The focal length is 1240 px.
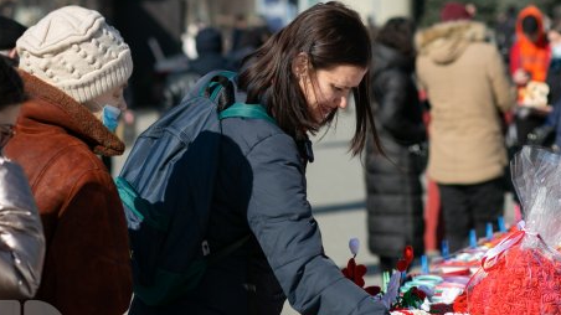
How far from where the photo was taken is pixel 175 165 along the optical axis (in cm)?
335

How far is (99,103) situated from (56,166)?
0.48 meters

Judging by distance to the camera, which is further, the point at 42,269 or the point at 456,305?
the point at 456,305

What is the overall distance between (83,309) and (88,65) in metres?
0.76

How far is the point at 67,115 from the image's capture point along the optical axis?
3107mm

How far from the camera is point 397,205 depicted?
29.7ft

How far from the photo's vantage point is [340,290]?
120 inches

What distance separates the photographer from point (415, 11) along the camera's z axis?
49949 millimetres

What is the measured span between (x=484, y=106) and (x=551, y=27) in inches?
83.5

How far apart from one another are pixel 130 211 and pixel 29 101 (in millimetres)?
470

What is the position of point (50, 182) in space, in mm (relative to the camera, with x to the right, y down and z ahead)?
(-545, 60, 2974)

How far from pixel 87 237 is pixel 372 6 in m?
46.3

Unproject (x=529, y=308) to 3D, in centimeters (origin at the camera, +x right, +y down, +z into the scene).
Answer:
(65, 39, 321)

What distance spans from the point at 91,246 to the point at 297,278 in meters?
0.52

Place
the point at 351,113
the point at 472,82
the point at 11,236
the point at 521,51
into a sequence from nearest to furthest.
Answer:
the point at 11,236
the point at 472,82
the point at 521,51
the point at 351,113

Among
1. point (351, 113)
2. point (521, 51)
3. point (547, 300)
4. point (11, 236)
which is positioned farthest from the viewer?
point (351, 113)

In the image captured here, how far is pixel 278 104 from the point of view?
11.0ft

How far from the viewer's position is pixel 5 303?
2.90 m

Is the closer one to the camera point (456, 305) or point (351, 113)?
point (456, 305)

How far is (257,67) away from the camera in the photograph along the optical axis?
3.43 metres

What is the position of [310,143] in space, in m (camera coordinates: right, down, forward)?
(0.09, -0.04, 3.53)

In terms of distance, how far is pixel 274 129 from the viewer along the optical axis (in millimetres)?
3301
